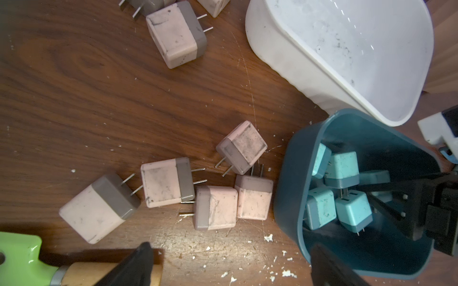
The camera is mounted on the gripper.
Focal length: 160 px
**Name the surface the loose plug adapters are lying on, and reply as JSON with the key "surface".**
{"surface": "wooden table"}

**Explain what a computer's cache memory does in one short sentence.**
It keeps frequently used data close to the processor so it can be reached quickly.

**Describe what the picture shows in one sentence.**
Several plug adapters with metal prongs lie on a wooden table beside a white tub and a dark teal tub that holds more of them, with a black gripper reaching in.

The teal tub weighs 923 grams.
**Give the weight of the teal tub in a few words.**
923 grams

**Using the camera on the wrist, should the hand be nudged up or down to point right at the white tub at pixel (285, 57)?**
Up.

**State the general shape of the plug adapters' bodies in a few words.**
Boxy, roughly cube-shaped

